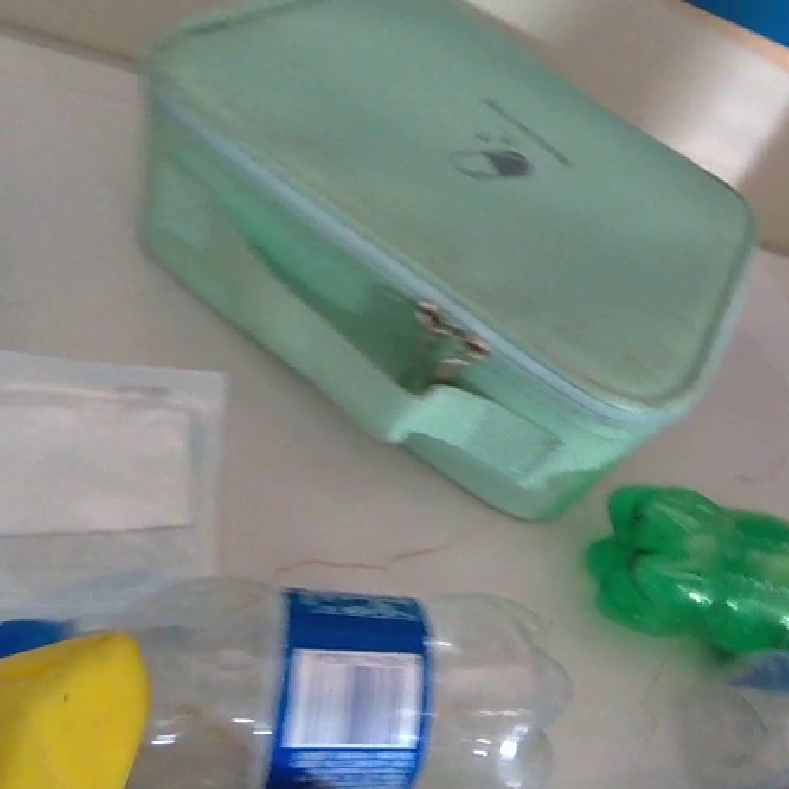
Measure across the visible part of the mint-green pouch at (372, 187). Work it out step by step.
Physical size ≈ 24.3 cm
Edges: (159, 40), (692, 408)
Size in pixels = sqrt((692 - 159)^2 + (408 - 40)^2) = 648 px
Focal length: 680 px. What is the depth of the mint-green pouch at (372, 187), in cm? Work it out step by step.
Distance from the camera = focal length * physical size / size in pixels = 680 * 24.3 / 648 = 25.5 cm
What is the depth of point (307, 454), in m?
0.28
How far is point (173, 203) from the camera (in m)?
0.27
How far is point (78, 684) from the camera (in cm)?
8.0
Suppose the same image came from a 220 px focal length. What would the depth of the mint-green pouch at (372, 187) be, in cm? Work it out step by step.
Distance from the camera = focal length * physical size / size in pixels = 220 * 24.3 / 648 = 8.2 cm
